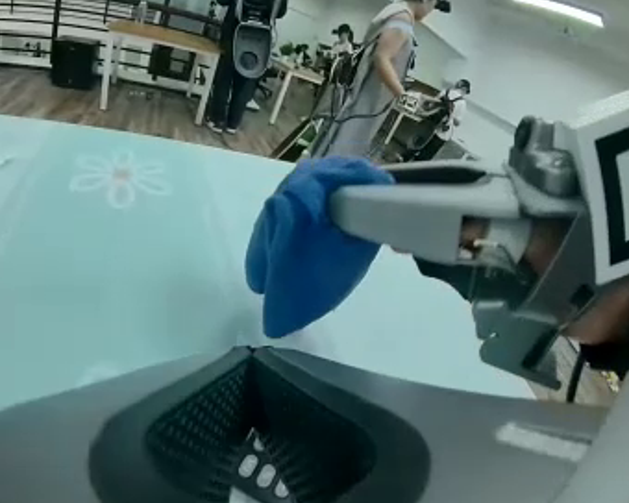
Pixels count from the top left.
[INFO] cloth (x, y): (308,241)
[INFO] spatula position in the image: not visible
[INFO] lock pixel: no lock visible
